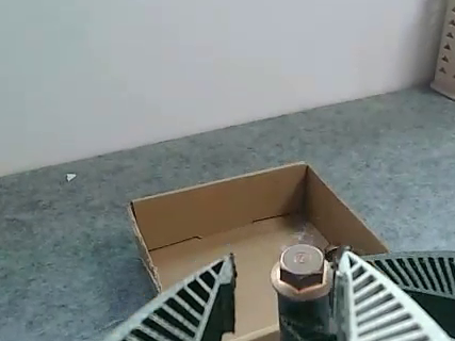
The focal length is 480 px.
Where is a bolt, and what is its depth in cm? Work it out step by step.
Position in the image: (301, 260)
Endpoints: (302, 244), (302, 289)
Apparent span = 289 - 244 = 45 px
Real span ≈ 1.4 cm
Distance = focal length * real span / apparent span = 480 * 1.4 / 45 = 14.9 cm
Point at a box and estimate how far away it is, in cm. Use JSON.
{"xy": [248, 215], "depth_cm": 40.8}
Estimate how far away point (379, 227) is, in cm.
41.7
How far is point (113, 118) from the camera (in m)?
0.490
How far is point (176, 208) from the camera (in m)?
0.372
